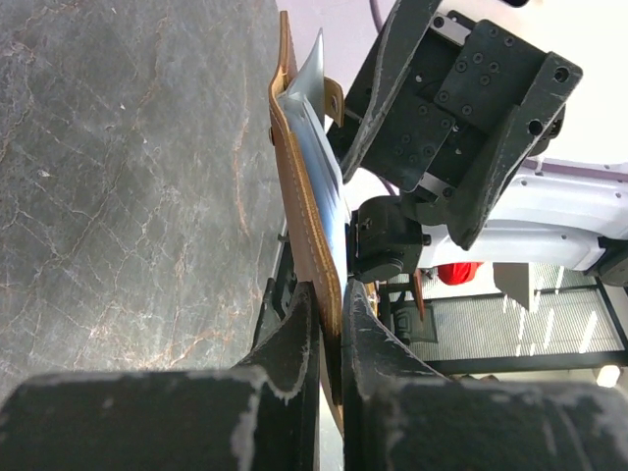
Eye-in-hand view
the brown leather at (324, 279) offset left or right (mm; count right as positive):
-2
